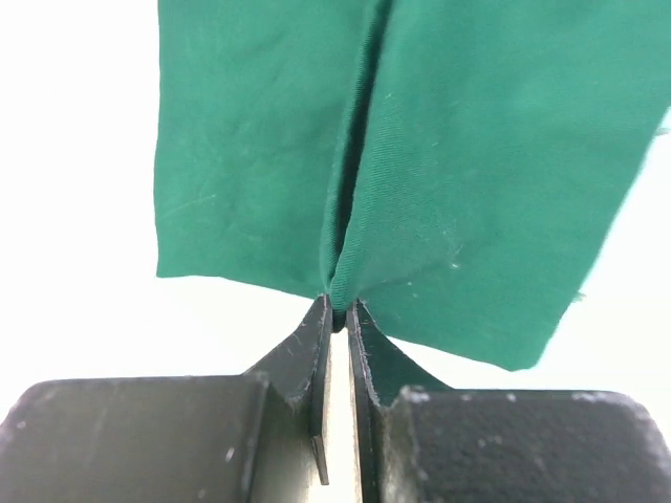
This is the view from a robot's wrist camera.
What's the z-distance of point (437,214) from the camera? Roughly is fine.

21 cm

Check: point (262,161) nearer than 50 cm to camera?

yes

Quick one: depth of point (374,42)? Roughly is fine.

20 cm

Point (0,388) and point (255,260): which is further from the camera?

point (0,388)

